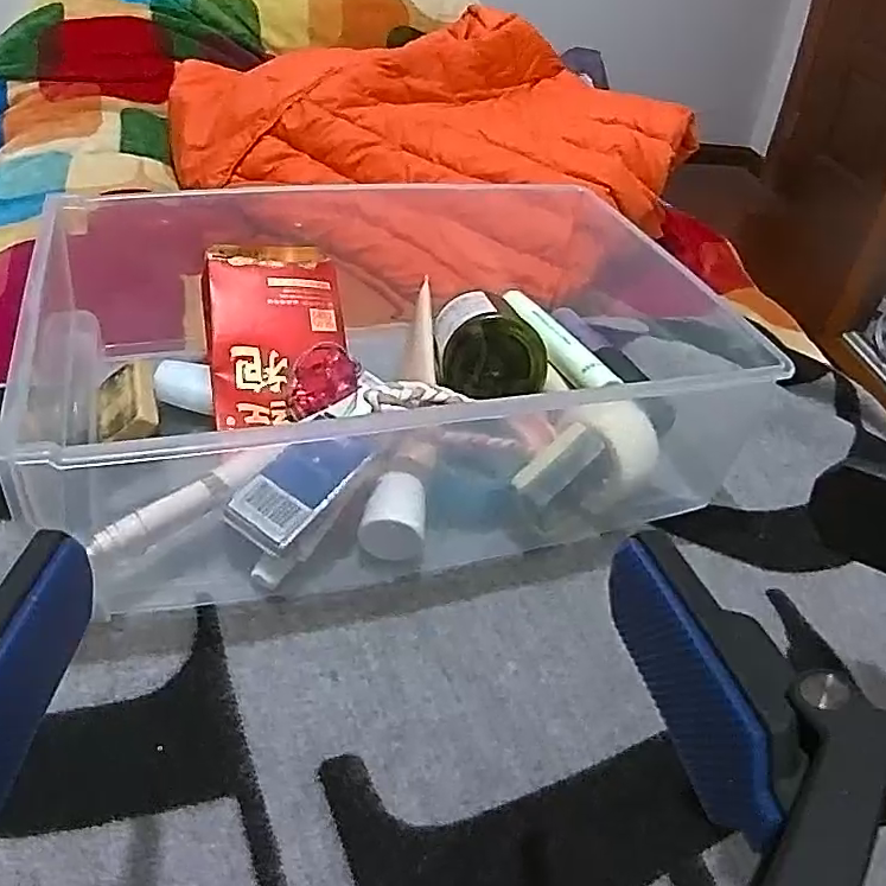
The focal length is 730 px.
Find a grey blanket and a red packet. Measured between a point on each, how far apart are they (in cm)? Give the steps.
Grey blanket: at (354, 716), depth ≈ 18.9 cm
Red packet: at (273, 337), depth ≈ 28.4 cm
Gap across the image ≈ 11.3 cm
Depth gap = 28.4 - 18.9 = 9.5 cm
Straight-line distance = sqrt(gap across the image^2 + depth gap^2) = sqrt(11.3^2 + 9.5^2) = 14.8 cm
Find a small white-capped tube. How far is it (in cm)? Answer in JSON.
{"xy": [395, 515], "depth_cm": 20.8}
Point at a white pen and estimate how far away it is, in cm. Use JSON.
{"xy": [176, 515], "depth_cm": 18.2}
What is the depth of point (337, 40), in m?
0.879
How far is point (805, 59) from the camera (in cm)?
197.3
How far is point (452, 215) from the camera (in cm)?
33.7
